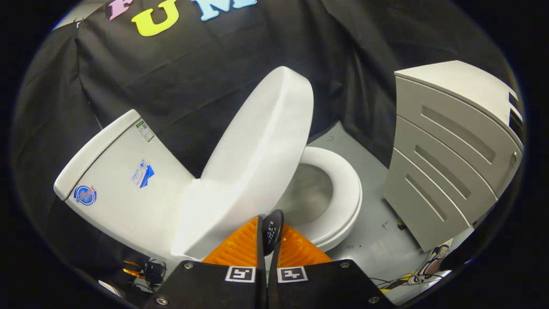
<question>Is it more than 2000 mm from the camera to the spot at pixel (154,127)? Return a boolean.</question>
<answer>false</answer>
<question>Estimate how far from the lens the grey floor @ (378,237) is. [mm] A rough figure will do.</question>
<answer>approx. 445 mm</answer>
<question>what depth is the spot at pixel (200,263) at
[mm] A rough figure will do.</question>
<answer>approx. 67 mm</answer>
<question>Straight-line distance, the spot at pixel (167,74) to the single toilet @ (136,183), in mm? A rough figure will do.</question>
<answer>approx. 823 mm</answer>
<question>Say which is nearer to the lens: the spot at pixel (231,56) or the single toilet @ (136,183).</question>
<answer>the single toilet @ (136,183)</answer>
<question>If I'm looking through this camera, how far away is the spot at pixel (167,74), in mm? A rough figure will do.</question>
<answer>approx. 750 mm</answer>
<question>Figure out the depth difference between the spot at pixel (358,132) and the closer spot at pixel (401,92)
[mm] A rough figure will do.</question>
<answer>approx. 643 mm</answer>
